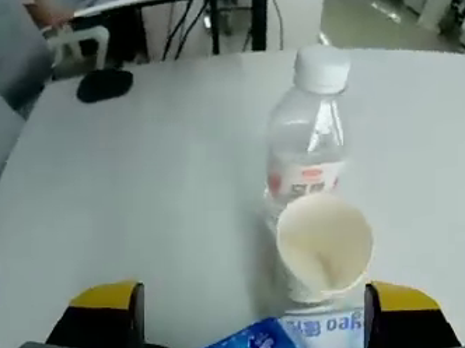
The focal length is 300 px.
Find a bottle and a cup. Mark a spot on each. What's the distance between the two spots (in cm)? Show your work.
Bottle: at (307, 144), depth ≈ 18.5 cm
Cup: at (322, 238), depth ≈ 19.7 cm
Difference across the image ≈ 6.7 cm
Depth difference = 19.7 - 18.5 = 1.2 cm
Straight-line distance = √(difference across the image² + depth difference²) = √(6.7² + 1.2²) = 6.8 cm
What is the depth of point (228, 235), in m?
0.275
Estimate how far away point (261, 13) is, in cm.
59.4
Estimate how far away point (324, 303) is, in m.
0.222
